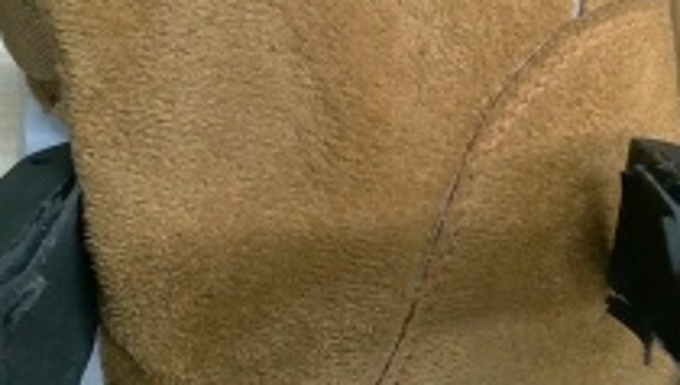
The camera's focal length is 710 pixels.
* **sensor-to-pixel [561, 292] distance:** 0.096m.
* **camera range to pixel [8, 244]:** 0.067m.
* **far object pixel [231, 163] vs pixel [487, 205]:** Pixel [487, 205].
* **depth reading for pixel [584, 30]:** 0.102m.
* **pixel [678, 95] depth value:** 0.112m.
* **est. distance pixel [396, 82] to pixel [584, 30]:** 0.031m.
* **pixel [396, 82] range from camera:** 0.093m.
